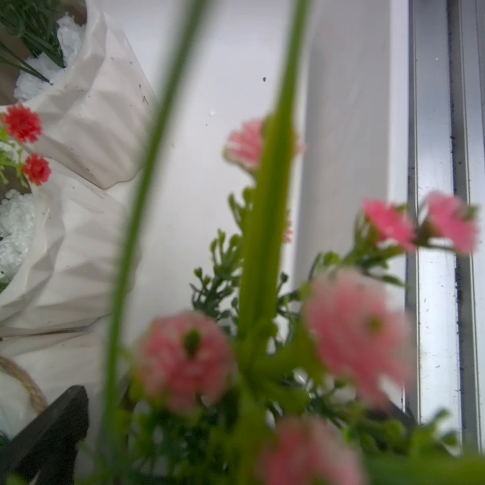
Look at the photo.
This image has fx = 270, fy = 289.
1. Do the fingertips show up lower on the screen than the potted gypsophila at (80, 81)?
yes
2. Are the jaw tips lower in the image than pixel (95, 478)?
no
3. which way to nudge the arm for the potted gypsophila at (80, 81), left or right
left
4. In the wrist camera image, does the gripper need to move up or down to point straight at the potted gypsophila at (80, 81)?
up
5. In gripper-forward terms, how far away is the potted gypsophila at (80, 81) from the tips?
8.1 cm
